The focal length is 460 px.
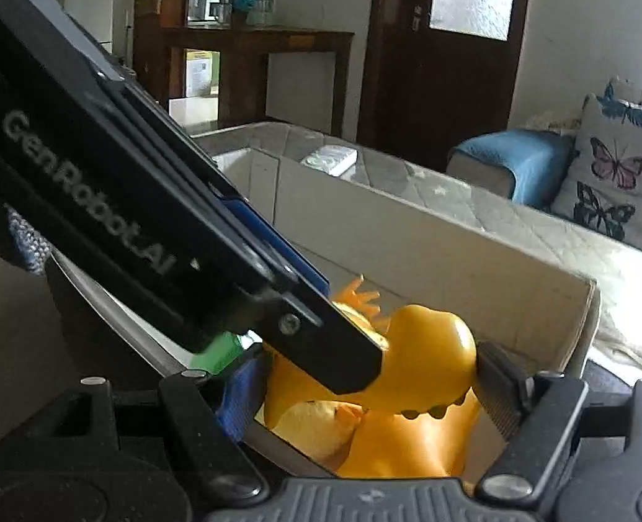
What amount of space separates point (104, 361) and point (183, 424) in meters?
0.190

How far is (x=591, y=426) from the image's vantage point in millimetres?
79

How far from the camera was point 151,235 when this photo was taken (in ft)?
0.211

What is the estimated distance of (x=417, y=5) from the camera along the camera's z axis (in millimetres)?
2219

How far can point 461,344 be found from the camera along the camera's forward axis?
128mm

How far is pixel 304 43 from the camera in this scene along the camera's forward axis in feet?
7.056

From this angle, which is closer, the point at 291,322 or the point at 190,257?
the point at 190,257

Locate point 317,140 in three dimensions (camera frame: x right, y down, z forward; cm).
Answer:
(-0.6, -17.4, 65.8)

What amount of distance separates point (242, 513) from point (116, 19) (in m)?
4.858

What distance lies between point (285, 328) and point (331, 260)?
0.804ft

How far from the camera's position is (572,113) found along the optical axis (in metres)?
1.575

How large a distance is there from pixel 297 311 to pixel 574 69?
76.69 inches

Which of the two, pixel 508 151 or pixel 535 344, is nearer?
pixel 535 344

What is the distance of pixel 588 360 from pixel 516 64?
1.846 meters

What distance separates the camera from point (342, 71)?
2.419 metres

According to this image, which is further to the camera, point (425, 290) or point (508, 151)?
point (508, 151)

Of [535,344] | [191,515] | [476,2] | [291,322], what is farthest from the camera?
[476,2]

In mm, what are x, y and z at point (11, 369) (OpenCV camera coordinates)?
(-188, 66, 228)

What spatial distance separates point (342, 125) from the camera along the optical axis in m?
2.588

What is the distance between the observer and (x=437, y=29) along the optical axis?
2.159 meters

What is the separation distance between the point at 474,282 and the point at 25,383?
28.0cm

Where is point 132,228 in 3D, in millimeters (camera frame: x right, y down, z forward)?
(-27, -4, 62)

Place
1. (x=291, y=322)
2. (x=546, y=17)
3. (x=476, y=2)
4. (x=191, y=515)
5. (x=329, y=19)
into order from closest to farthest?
(x=191, y=515), (x=291, y=322), (x=546, y=17), (x=476, y=2), (x=329, y=19)
